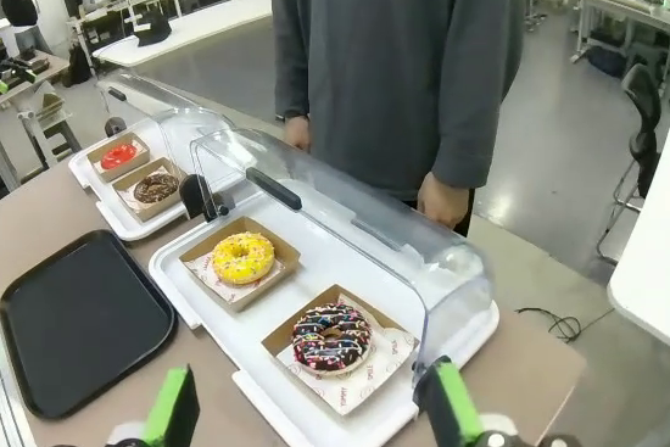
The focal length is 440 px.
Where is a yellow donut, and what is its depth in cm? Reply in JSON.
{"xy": [244, 257], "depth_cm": 62.1}
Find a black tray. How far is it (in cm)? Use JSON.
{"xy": [84, 318], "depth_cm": 63.2}
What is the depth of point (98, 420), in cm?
49.5
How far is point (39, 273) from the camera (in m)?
0.729
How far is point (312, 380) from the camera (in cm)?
48.1
